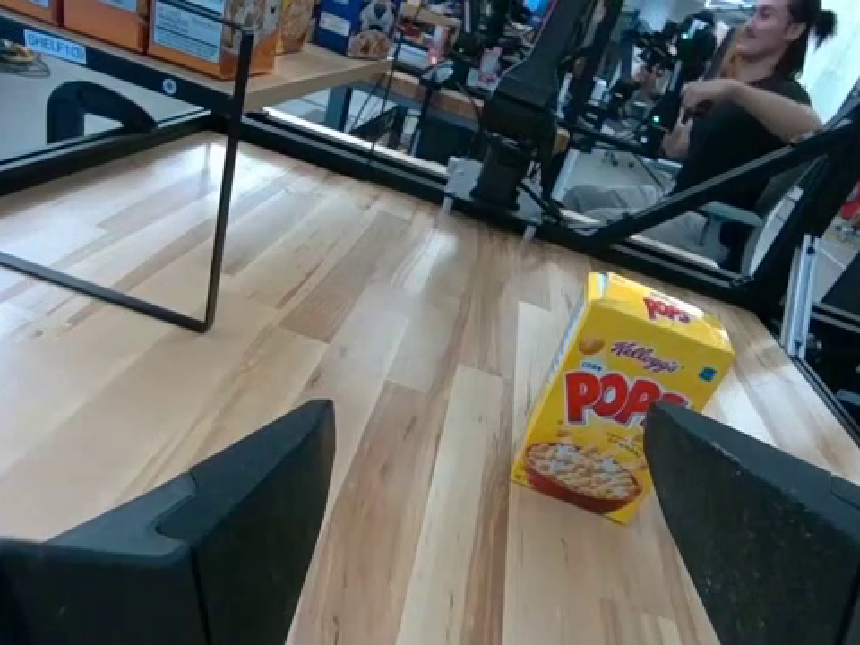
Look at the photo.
<question>Forward distance along the tool axis, fingertips to the orange box at (x=115, y=27)?</question>
<answer>240 mm</answer>
<question>Tell me how to nudge the arm so it's aiming right at the orange box at (x=115, y=27).</question>
<answer>184 mm left, then 101 mm up</answer>
